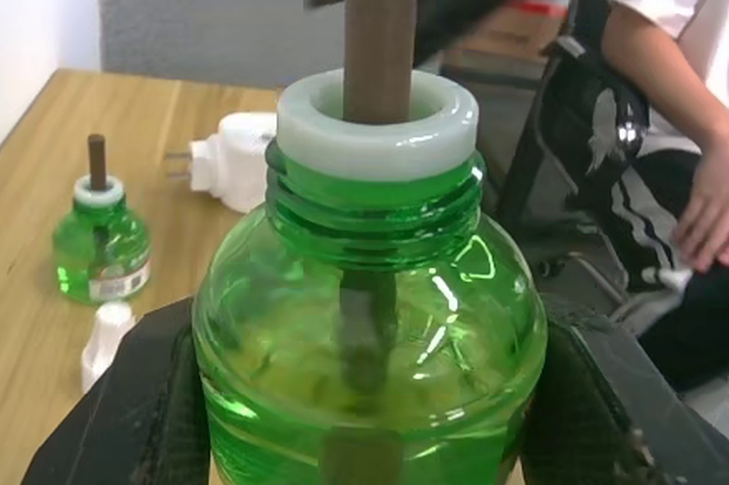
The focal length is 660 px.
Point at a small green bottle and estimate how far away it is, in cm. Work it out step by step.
Position in the image: (101, 249)
Endpoints: (63, 220), (140, 220)
Size in the image = 140 − 63 = 77 px
Actual size ≈ 3.4 cm
Distance from the camera = focal length × actual size / size in the image = 660 × 3.4 / 77 = 29.1 cm
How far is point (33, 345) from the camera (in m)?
0.289
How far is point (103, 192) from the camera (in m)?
0.294
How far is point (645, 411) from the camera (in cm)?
6.4
